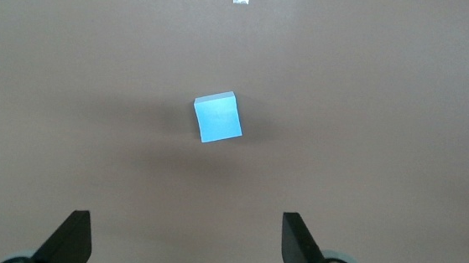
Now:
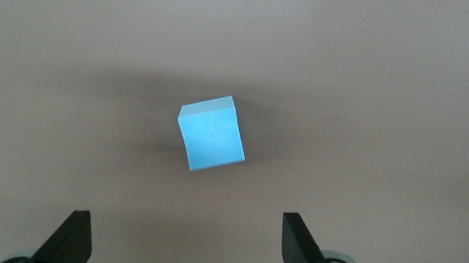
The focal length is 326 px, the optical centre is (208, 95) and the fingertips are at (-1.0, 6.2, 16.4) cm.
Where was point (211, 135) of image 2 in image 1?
[218, 117]
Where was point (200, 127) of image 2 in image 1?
[209, 111]
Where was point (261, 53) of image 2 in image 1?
[255, 60]
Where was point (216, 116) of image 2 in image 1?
[221, 103]
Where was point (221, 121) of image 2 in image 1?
[225, 107]
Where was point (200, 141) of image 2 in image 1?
[210, 121]
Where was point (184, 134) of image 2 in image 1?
[198, 115]
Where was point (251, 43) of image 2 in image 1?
[247, 53]
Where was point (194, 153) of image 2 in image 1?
[205, 130]
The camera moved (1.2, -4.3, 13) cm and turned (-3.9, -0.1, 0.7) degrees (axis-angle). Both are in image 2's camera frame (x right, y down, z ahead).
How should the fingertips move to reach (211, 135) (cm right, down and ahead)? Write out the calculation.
In image 1: (218, 117)
Lens distortion: small
Corrected for the turn = (218, 117) rotated by (3.9, 0.1, -0.7) degrees = (219, 95)
Shift in y = 95 - 135 = -40 px
Pixels from centre = 95 - 95 = 0 px
Depth = (focal length * move down - pixels from centre * move ahead) / shift = (326 * (-4.3) - 0 * 13) / (-40) = (-1401.8 - 0) / (-40) = -1401.8 / (-40) = 35.0 cm
Right of the camera = (x - centre x) * depth / focal length = (211 - 208) * 35.0 / 326 = 0.3 cm
Down from the camera = (y - centre y) * depth / focal length = (135 - 95) * 35.0 / 326 = 4.3 cm
Offset = (right, down, depth) - fingertips = (0.3, 4.3, 35.0) - (-1.0, 6.2, 16.4) = (1.3, -1.9, 18.6) cm
Between the fingers? no
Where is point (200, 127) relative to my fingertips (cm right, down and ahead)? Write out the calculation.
In image 1: (209, 111)
Lens distortion: small
Corrected for the turn = (209, 111) rotated by (3.9, 0.1, -0.7) degrees = (210, 89)
Shift in y = 89 - 127 = -38 px
Pixels from centre = 89 - 95 = -6 px
Depth = (focal length * move down - pixels from centre * move ahead) / shift = (326 * (-4.3) - (-6) * 13) / (-38) = (-1401.8 - (-78)) / (-38) = -1323.8 / (-38) = 34.8 cm
Right of the camera = (x - centre x) * depth / focal length = (200 - 208) * 34.8 / 326 = -0.9 cm
Down from the camera = (y - centre y) * depth / focal length = (127 - 95) * 34.8 / 326 = 3.4 cm
Offset = (right, down, depth) - fingertips = (-0.9, 3.4, 34.8) - (-1.0, 6.2, 16.4) = (0.1, -2.8, 18.4) cm
Between the fingers? no
